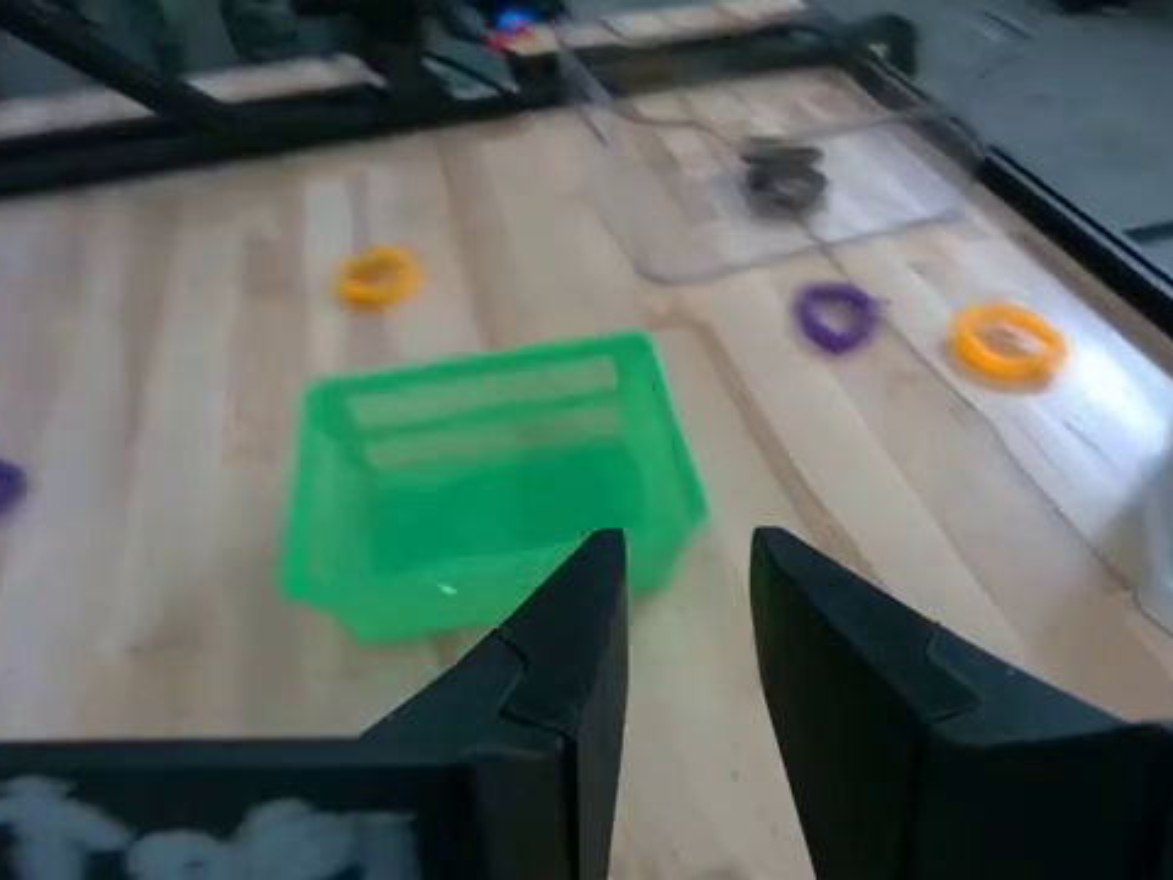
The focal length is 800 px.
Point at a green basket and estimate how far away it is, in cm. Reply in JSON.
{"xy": [482, 455], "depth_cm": 37.8}
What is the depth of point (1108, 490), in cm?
35.8
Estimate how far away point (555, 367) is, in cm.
35.7
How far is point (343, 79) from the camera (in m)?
0.67
